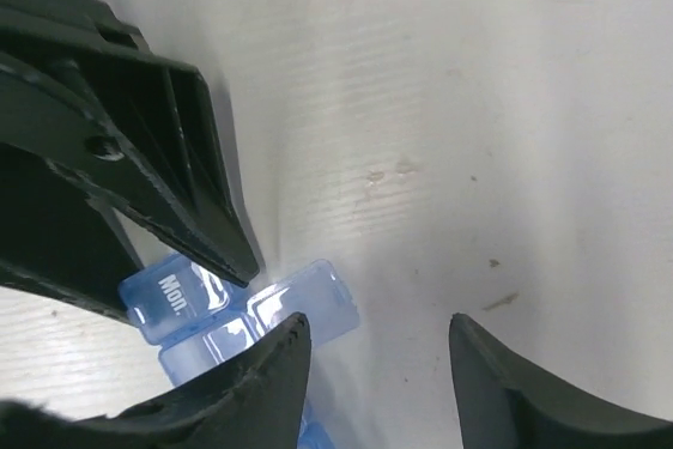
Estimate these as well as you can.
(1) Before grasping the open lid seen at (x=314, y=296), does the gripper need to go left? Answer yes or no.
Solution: yes
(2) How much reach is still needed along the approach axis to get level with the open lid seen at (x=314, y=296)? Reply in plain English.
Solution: The open lid seen at (x=314, y=296) lies ahead of the gripper tips, along the gripper axis, by 3.0 cm.
